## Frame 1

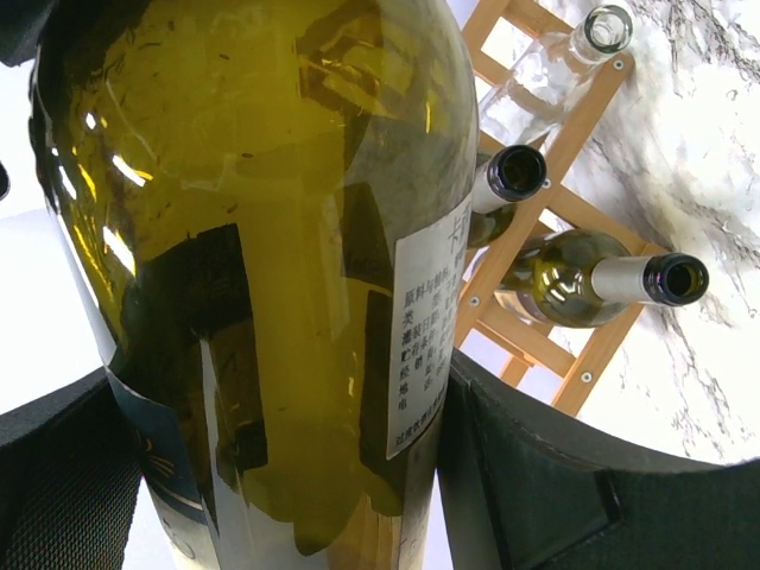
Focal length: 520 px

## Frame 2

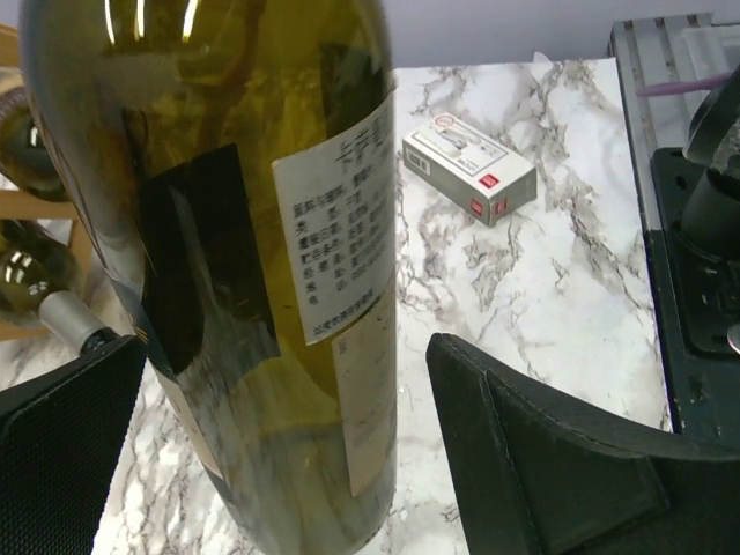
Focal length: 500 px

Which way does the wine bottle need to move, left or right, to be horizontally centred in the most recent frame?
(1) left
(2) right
(2)

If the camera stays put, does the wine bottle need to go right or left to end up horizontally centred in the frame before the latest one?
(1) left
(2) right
(1)

